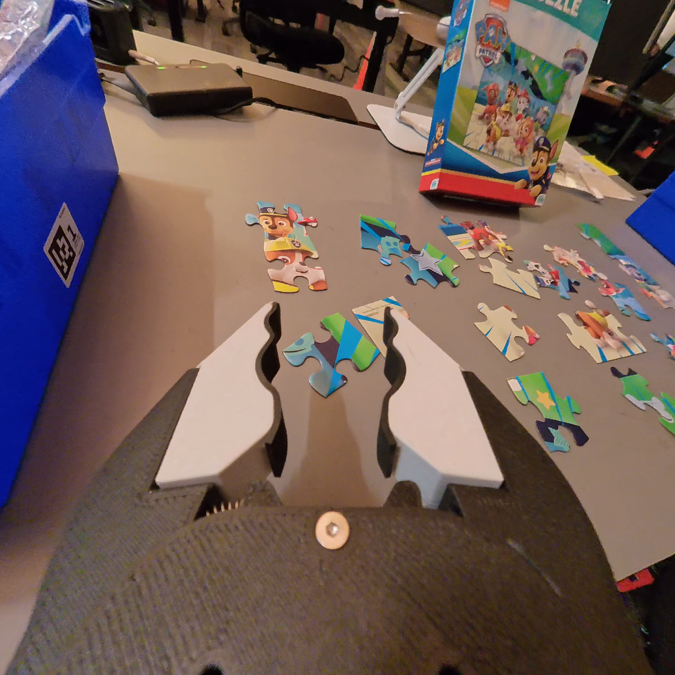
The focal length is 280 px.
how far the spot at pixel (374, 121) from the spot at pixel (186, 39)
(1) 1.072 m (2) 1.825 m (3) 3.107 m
3
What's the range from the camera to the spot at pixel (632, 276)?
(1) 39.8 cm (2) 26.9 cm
1
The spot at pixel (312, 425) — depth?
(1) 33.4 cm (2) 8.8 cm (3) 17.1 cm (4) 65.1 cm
3
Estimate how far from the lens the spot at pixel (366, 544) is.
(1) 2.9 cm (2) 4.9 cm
2
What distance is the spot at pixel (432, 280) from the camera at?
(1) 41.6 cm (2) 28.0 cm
2
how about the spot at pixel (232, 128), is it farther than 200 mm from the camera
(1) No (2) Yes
2
